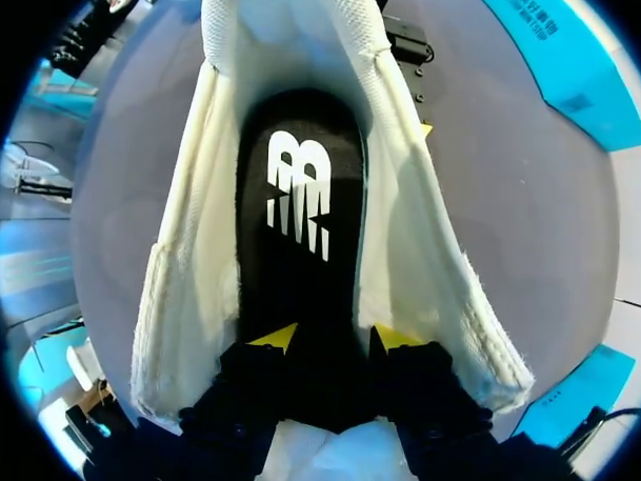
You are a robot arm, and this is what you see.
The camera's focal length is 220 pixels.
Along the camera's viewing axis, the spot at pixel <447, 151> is 13.2 centimeters out.
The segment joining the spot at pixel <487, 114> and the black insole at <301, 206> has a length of 18.1 centimeters.
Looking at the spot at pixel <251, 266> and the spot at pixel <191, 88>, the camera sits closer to the spot at pixel <251, 266>.
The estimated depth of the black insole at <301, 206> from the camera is 10.0 centimeters.
